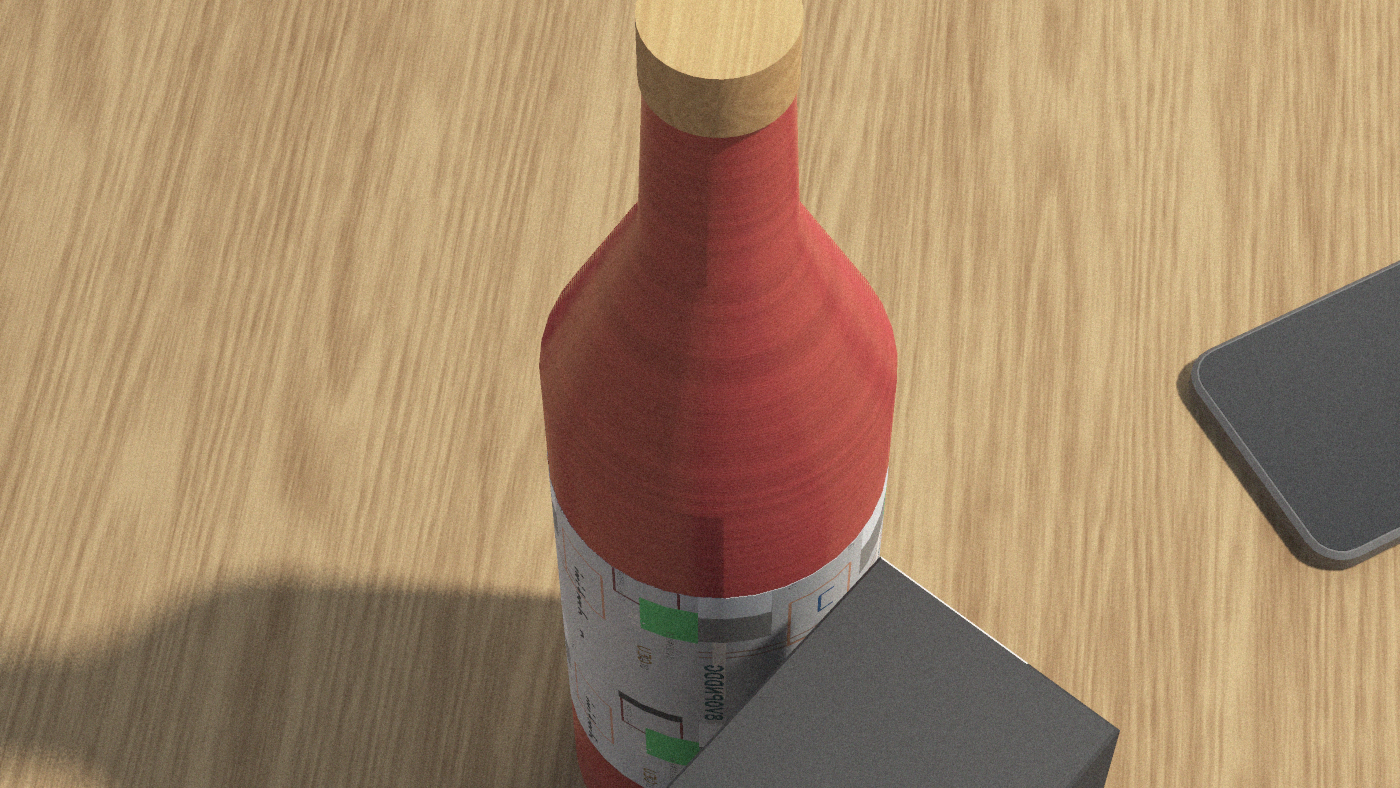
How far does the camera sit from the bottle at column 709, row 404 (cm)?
57.0 cm.
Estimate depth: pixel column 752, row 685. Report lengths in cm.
65.5 cm.
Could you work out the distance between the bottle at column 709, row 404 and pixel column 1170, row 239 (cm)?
31.4 cm.
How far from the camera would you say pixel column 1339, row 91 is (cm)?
87.7 cm.
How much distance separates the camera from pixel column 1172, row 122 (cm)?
87.1 cm.
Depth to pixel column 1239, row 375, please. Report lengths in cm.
81.3 cm.
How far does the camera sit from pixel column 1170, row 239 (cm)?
84.8 cm.
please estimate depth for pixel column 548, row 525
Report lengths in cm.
79.8 cm.
